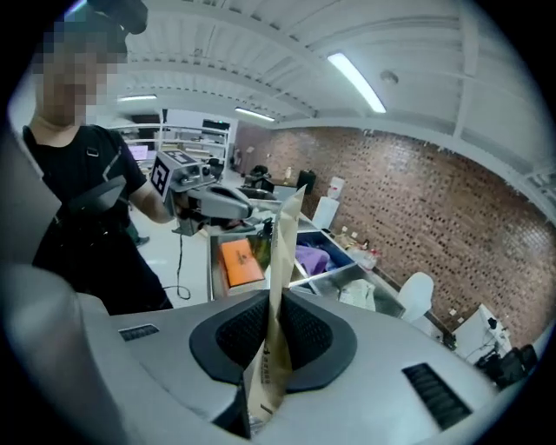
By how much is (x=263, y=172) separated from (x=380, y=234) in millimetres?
3562

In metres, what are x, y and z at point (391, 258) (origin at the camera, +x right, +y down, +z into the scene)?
(2.743, 0.854, 2.363)

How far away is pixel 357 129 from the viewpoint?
273.1 centimetres

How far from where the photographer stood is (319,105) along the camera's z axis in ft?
10.62

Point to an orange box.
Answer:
(240, 260)

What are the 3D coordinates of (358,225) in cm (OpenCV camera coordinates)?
(223.7, 10.3, 306.4)

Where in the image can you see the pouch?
(281, 260)

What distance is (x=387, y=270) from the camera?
2.41 m

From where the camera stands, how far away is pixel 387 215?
245.1 cm

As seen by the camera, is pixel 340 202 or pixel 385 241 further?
pixel 340 202

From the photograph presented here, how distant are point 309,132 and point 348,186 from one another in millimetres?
2535

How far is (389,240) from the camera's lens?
241.2 centimetres

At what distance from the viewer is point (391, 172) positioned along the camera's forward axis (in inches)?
88.97

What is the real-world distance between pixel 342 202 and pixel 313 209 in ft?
3.54

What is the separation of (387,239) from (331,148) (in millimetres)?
2977

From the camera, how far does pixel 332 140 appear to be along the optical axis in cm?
343.5

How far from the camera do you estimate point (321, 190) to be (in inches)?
157.09
